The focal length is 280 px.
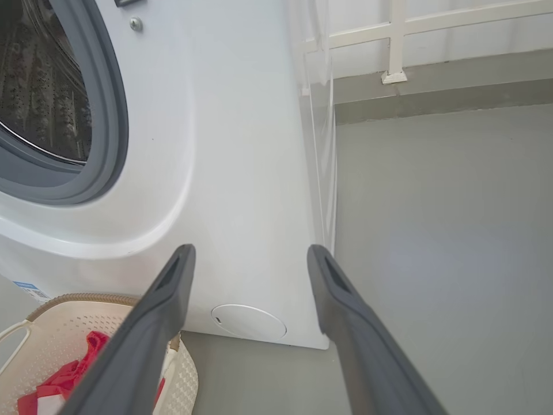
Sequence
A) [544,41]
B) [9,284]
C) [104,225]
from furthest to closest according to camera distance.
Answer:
[544,41]
[9,284]
[104,225]

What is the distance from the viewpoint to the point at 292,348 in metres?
0.42

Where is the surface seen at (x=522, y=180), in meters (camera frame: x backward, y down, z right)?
(-0.597, -0.053, 0.489)

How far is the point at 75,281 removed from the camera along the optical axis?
39.7 centimetres

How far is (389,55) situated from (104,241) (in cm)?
92.1

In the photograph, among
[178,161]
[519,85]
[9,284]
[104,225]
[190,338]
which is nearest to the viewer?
[178,161]

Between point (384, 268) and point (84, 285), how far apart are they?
19.42 inches

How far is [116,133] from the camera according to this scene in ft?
0.73

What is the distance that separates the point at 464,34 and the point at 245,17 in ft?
3.43

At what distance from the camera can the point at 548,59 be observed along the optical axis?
832 mm

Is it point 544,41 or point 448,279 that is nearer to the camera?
point 448,279

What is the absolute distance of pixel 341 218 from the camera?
62.0 cm

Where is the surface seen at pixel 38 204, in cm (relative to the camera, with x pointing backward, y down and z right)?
(-31.9, -0.3, -30.1)

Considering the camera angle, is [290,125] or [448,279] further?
[448,279]

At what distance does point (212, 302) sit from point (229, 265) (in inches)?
3.79

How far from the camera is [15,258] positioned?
0.39 metres

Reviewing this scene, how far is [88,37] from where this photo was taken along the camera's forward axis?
17.4 cm

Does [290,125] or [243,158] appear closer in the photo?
[290,125]

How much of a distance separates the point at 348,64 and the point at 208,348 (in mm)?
922

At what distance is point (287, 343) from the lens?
1.293ft

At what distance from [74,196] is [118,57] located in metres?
0.18

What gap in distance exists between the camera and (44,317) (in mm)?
398

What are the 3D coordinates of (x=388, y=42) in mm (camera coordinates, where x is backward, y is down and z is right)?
(-850, -485, 329)
